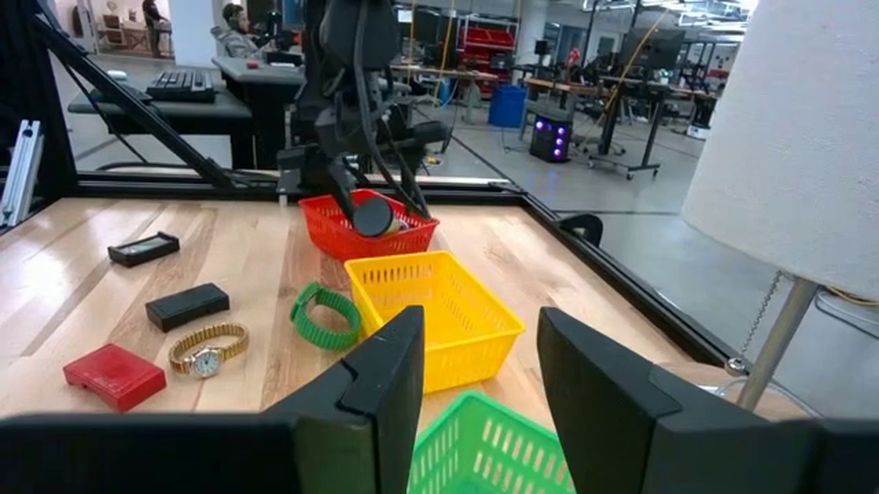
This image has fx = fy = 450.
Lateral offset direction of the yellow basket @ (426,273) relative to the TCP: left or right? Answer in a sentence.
Horizontally, the yellow basket @ (426,273) is offset from the gripper to the left.

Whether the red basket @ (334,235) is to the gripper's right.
No.

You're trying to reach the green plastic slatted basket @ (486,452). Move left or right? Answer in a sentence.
To bring the tool in line with the green plastic slatted basket @ (486,452), nudge it right.

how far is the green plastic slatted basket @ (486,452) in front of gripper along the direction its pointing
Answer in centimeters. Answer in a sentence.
Depth-wise, along the approach, the green plastic slatted basket @ (486,452) lies in front of the fingers by 12.2 centimeters.

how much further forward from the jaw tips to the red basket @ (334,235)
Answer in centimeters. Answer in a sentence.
The gripper's remaining advance to be level with the red basket @ (334,235) is 39.5 centimeters.

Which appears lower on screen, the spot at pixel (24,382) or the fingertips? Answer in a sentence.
In the photo, the spot at pixel (24,382) appears lower than the fingertips.

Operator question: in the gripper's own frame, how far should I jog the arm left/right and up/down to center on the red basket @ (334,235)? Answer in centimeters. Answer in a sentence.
Aligning the claw with the red basket @ (334,235) in gripper coordinates takes 13.5 centimeters to the left and 10.9 centimeters down.

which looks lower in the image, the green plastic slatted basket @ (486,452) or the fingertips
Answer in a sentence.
In the image, the green plastic slatted basket @ (486,452) appears lower than the fingertips.

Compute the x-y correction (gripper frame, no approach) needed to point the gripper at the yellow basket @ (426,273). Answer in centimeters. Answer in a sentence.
To line the gripper up with the yellow basket @ (426,273) in its own frame, it should move 2.6 centimeters to the left and 13.1 centimeters down.

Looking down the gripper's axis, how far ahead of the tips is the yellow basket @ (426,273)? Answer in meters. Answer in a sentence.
To be level with the yellow basket @ (426,273), the gripper must still advance 0.333 meters.

